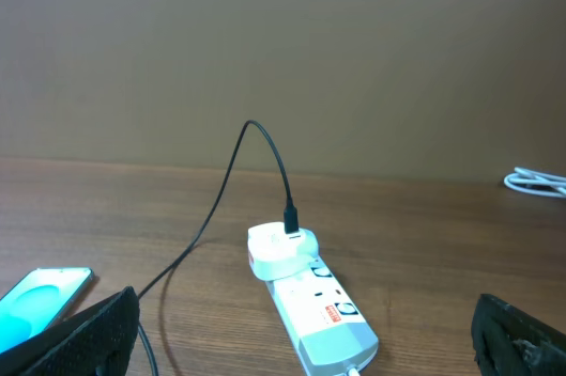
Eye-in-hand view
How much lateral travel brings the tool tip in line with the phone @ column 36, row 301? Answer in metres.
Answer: left by 0.260 m
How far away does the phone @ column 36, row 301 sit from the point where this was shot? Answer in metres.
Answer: 0.330 m
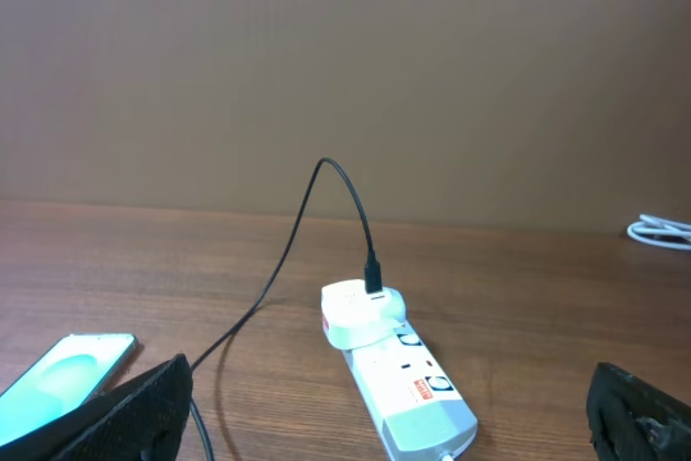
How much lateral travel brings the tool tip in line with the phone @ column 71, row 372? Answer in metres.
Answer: left by 0.260 m
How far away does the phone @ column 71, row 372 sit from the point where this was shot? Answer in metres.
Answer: 0.333 m
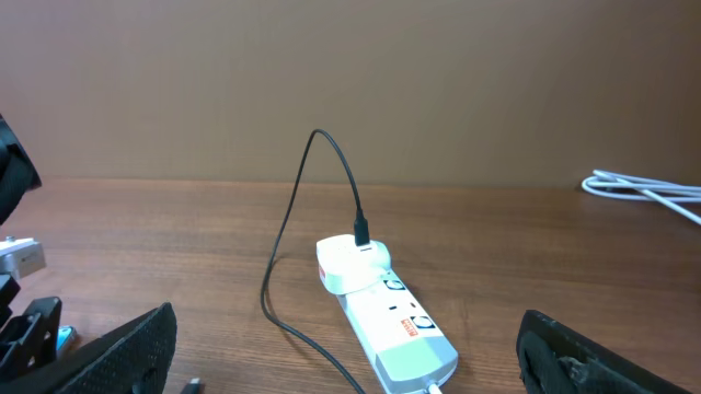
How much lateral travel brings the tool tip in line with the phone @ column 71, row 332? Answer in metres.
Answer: left by 0.260 m
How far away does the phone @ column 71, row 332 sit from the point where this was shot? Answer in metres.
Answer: 0.330 m
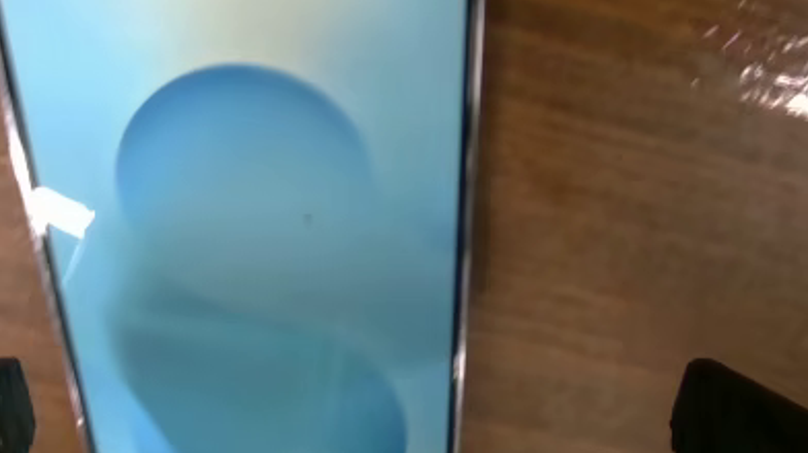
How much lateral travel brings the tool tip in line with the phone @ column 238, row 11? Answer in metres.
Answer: left by 0.016 m
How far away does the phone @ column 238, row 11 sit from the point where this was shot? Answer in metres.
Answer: 0.094 m
